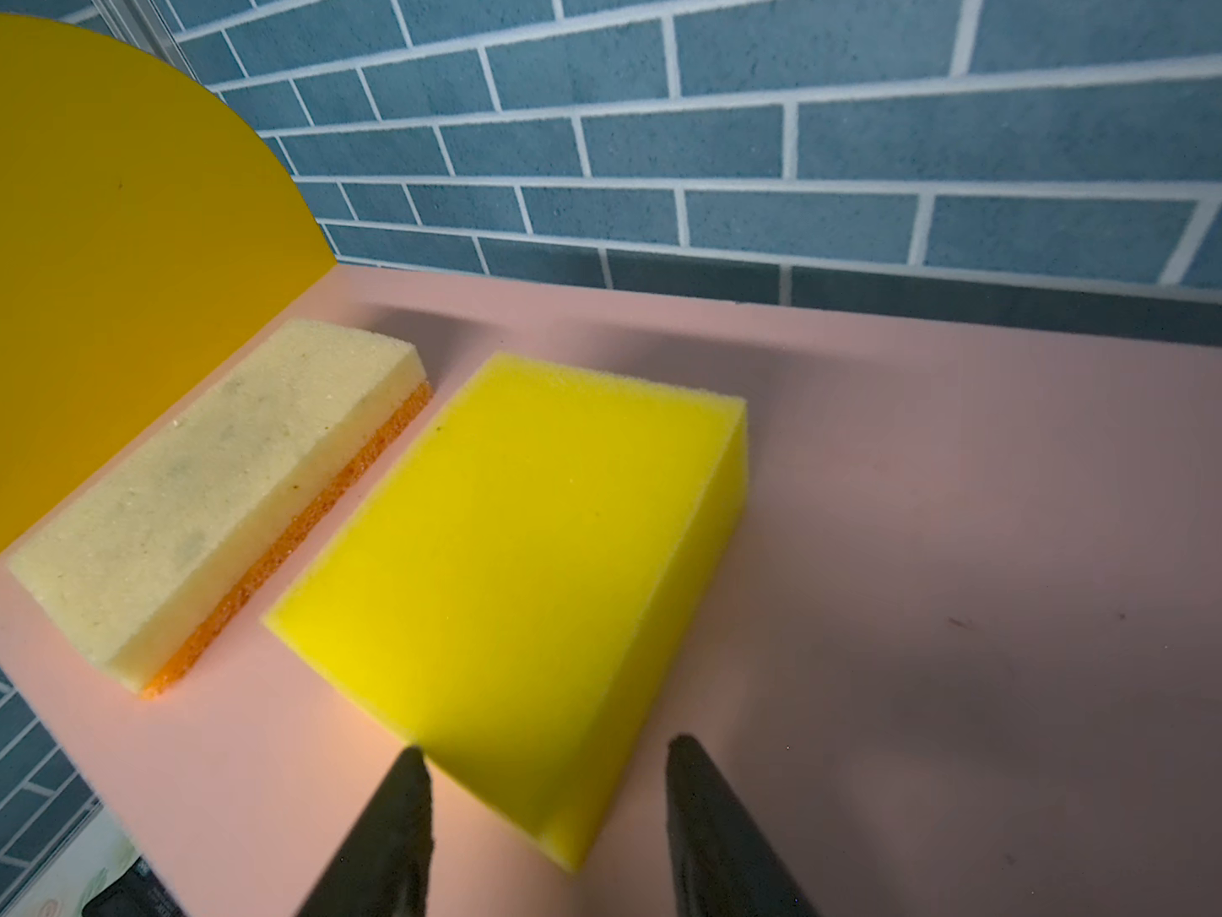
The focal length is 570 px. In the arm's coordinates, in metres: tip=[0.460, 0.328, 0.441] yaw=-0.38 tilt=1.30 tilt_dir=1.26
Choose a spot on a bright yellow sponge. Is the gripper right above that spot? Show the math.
Bright yellow sponge: at (505, 545)
Going straight down, the gripper lands at: (533, 770)
Offset right in the picture ≈ -0.001 m
Offset up in the picture ≈ 0.032 m
Picture right, in the arm's axes = (cos(yaw), sin(yaw)) = (cos(-0.38), sin(-0.38)) = (0.929, -0.371)
Picture up, in the arm's axes = (-sin(yaw), cos(yaw)) = (0.371, 0.929)
Move = offset right * picture right + offset up * picture up = -0.001 * (0.929, -0.371) + 0.032 * (0.371, 0.929) = (0.011, 0.030) m
New position = tip + move = (0.460, 0.328) + (0.011, 0.030) = (0.471, 0.358) m
Length of the move = sqrt(0.011^2 + 0.030^2) = 0.032 m
Lined up (within 0.02 m)? 0.032 >= 0.02, so no
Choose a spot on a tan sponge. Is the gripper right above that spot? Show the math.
Tan sponge: at (216, 493)
Going straight down, the gripper lands at: (533, 770)
Offset right in the picture ≈ -0.093 m
Offset up in the picture ≈ 0.076 m
Picture right, in the arm's axes = (cos(yaw), sin(yaw)) = (cos(-0.38), sin(-0.38)) = (0.929, -0.371)
Picture up, in the arm's axes = (-sin(yaw), cos(yaw)) = (0.371, 0.929)
Move = offset right * picture right + offset up * picture up = -0.093 * (0.929, -0.371) + 0.076 * (0.371, 0.929) = (-0.058, 0.105) m
New position = tip + move = (0.460, 0.328) + (-0.058, 0.105) = (0.402, 0.433) m
Length of the move = sqrt((-0.058)^2 + 0.105^2) = 0.120 m
Lined up (within 0.02 m)? 0.120 >= 0.02, so no
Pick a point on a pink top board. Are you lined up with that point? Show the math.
Pink top board: at (944, 529)
Going straight down, the gripper lands at: (533, 770)
Offset right in the picture ≈ 0.087 m
Offset up in the picture ≈ 0.042 m
Picture right, in the arm's axes = (cos(yaw), sin(yaw)) = (cos(-0.38), sin(-0.38)) = (0.929, -0.371)
Picture up, in the arm's axes = (-sin(yaw), cos(yaw)) = (0.371, 0.929)
Move = offset right * picture right + offset up * picture up = 0.087 * (0.929, -0.371) + 0.042 * (0.371, 0.929) = (0.096, 0.007) m
New position = tip + move = (0.460, 0.328) + (0.096, 0.007) = (0.556, 0.335) m
Length of the move = sqrt(0.096^2 + 0.007^2) = 0.096 m
Lined up (within 0.02 m)? 0.096 >= 0.02, so no
